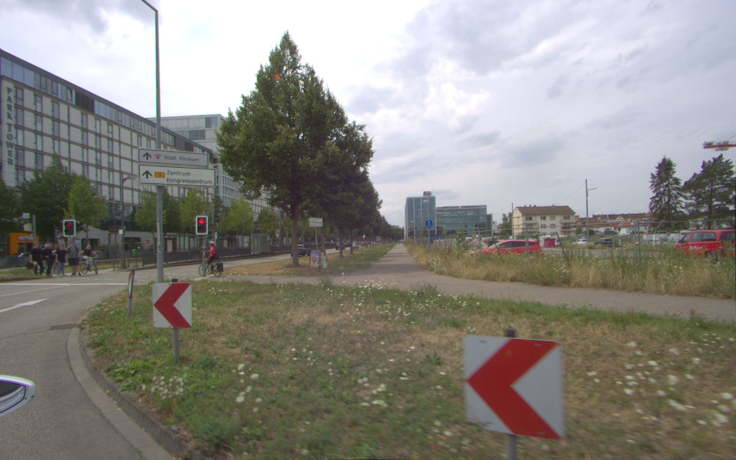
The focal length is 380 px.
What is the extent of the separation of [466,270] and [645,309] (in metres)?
7.25

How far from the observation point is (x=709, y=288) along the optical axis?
940cm

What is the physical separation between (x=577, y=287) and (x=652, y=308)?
3291 mm

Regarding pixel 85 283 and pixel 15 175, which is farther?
pixel 15 175

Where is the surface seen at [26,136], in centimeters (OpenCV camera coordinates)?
(-5152, -1461, 5674)

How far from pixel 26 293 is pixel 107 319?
9149 millimetres

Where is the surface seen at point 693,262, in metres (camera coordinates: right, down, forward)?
(9.28, 0.69, 10.74)

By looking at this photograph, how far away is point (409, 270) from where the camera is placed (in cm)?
2082

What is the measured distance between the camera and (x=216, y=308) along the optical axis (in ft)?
29.2

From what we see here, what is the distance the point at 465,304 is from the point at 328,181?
51.8ft

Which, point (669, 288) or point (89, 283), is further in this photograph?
point (89, 283)

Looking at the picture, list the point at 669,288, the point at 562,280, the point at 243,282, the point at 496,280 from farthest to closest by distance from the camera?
the point at 243,282 > the point at 496,280 > the point at 562,280 > the point at 669,288

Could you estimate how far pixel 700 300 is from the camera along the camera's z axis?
9.12m

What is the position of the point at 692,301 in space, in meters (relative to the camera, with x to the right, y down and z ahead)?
(7.84, 1.49, 9.11)

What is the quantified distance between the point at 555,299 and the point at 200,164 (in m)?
12.4

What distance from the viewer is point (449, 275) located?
1625 cm

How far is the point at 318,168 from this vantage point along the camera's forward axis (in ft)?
69.9

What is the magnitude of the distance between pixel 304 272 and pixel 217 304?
35.7ft

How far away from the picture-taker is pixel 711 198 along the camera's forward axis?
253ft

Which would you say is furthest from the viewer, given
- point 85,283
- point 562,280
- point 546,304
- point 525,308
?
point 85,283

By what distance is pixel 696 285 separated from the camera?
9653mm

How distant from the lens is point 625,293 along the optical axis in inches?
413

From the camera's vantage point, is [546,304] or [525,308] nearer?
[525,308]
